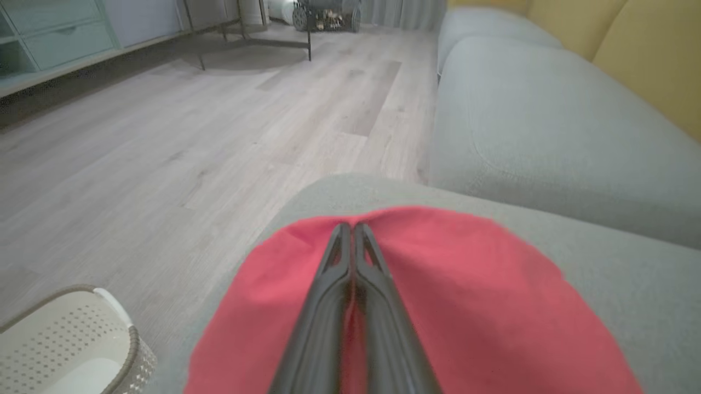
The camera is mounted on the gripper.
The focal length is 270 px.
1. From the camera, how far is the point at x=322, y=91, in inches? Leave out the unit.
58.8
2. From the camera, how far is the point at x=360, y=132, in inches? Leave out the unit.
46.7
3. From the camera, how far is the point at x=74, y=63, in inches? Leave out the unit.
48.8
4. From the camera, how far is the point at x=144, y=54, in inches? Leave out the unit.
73.6
